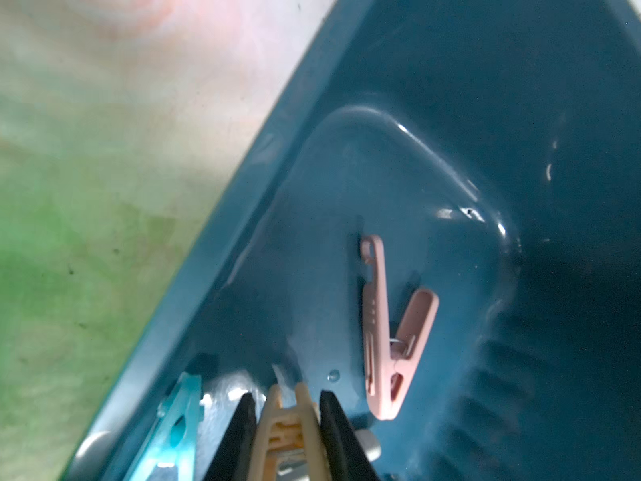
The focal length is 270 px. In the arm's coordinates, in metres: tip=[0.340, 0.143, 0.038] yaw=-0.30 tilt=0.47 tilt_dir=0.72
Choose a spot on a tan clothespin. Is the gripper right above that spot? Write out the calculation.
Tan clothespin: pixel (286, 433)
Spot straight below the gripper: (283, 403)
Offset right in the picture ≈ -0.003 m
Offset up in the picture ≈ 0.000 m
Picture right, in the arm's axes = (cos(yaw), sin(yaw)) = (cos(-0.30), sin(-0.30)) = (0.955, -0.296)
Picture up, in the arm's axes = (-sin(yaw), cos(yaw)) = (0.296, 0.955)
Move = offset right × picture right + offset up × picture up = -0.003 × (0.955, -0.296) + 0.000 × (0.296, 0.955) = (-0.003, 0.001) m
Target = tip + move = (0.340, 0.143) + (-0.003, 0.001) = (0.337, 0.144) m
Distance to move = √((-0.003)² + 0.001²) = 0.003 m
Lined up (within 0.02 m)? 0.003 < 0.02, so yes
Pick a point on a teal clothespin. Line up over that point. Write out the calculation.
Teal clothespin: pixel (176, 424)
Spot straight below the gripper: (283, 403)
Offset right in the picture ≈ -0.038 m
Offset up in the picture ≈ -0.011 m
Picture right, in the arm's axes = (cos(yaw), sin(yaw)) = (cos(-0.30), sin(-0.30)) = (0.955, -0.296)
Picture up, in the arm's axes = (-sin(yaw), cos(yaw)) = (0.296, 0.955)
Move = offset right × picture right + offset up × picture up = -0.038 × (0.955, -0.296) + (-0.011) × (0.296, 0.955) = (-0.040, 0.001) m
Target = tip + move = (0.340, 0.143) + (-0.040, 0.001) = (0.300, 0.144) m
Distance to move = √((-0.040)² + 0.001²) = 0.040 m
Lined up to begin with (within 0.02 m)? 0.040 ≥ 0.02, so no
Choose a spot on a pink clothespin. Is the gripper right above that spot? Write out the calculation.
Pink clothespin: pixel (377, 345)
Spot straight below the gripper: (283, 403)
Offset right in the picture ≈ 0.046 m
Offset up in the picture ≈ 0.010 m
Picture right, in the arm's axes = (cos(yaw), sin(yaw)) = (cos(-0.30), sin(-0.30)) = (0.955, -0.296)
Picture up, in the arm's axes = (-sin(yaw), cos(yaw)) = (0.296, 0.955)
Move = offset right × picture right + offset up × picture up = 0.046 × (0.955, -0.296) + 0.010 × (0.296, 0.955) = (0.047, -0.004) m
Target = tip + move = (0.340, 0.143) + (0.047, -0.004) = (0.387, 0.139) m
Distance to move = √(0.047² + (-0.004)²) = 0.047 m
Lined up (within 0.02 m)? 0.047 ≥ 0.02, so no
